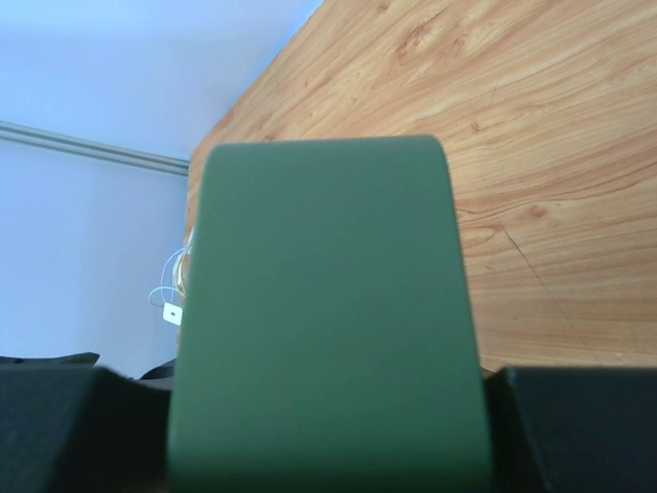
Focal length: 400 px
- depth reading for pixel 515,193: 25.9 cm
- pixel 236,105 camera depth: 73.8 cm
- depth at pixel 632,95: 21.0 cm
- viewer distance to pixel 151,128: 85.6 cm
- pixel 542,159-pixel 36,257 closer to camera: pixel 542,159
